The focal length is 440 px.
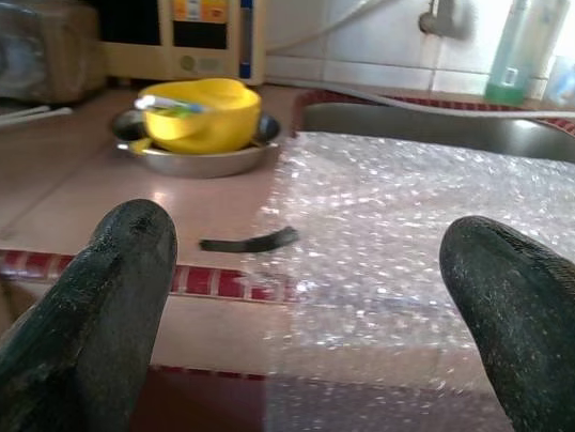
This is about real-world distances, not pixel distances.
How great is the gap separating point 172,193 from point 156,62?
30.0cm

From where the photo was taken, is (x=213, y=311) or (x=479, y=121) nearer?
(x=213, y=311)

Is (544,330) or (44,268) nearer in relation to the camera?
(544,330)

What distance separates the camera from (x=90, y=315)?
0.062 m

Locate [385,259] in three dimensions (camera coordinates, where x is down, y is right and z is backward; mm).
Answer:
(26, 59, -260)

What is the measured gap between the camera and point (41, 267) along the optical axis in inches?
10.08

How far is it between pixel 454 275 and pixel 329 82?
26.74 inches

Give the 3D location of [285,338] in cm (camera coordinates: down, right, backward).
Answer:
(7.0, -0.1, -24.7)

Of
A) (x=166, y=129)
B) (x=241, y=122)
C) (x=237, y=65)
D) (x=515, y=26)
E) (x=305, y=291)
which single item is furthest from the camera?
(x=515, y=26)

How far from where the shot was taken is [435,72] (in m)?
0.728

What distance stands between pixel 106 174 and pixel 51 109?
0.195 meters

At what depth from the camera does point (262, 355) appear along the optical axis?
0.265m

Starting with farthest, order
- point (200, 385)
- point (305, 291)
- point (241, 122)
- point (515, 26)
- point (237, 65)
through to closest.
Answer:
point (515, 26) → point (237, 65) → point (241, 122) → point (200, 385) → point (305, 291)

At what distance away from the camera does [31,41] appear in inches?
17.65

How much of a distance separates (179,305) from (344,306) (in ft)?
0.319

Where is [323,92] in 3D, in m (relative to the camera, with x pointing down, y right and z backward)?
(-0.196, 0.056, -0.672)

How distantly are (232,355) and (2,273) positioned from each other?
0.482 feet

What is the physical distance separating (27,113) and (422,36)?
1.941 feet

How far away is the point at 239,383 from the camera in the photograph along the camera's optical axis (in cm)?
29.2

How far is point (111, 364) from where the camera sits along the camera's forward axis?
6.7cm

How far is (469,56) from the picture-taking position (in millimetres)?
715

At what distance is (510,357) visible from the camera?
0.249ft

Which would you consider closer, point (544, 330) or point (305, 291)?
point (544, 330)
